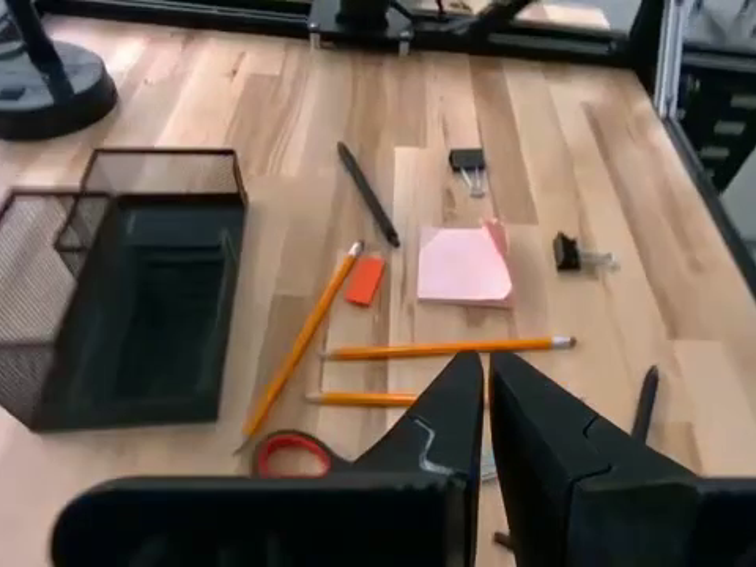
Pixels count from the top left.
Q1. how much up/down does the arm need to go, in the gripper's own frame, to face the black pen straight on
(in m)
A1. Up by 0.007 metres.

Q2. I need the offset from my fingertips to the red-handled scissors along my own left/right, up/down and forward/back axes. (in m)
A2. Left by 0.109 metres / down by 0.135 metres / forward by 0.159 metres.

Q3. Is the gripper's aim off the pencil near (352, 353) by no more than 0.05 metres? Yes or no?
A3. No.

Q4. Where's the black pen relative to the claw, left or right?
A4. Left.

Q5. How far back from the lens is the black pen, in m?
A5. 0.474 metres.

Q6. Along the approach direction, how far must the gripper still advance to reach the pencil near (352, 353), in m?
A6. 0.215 metres.

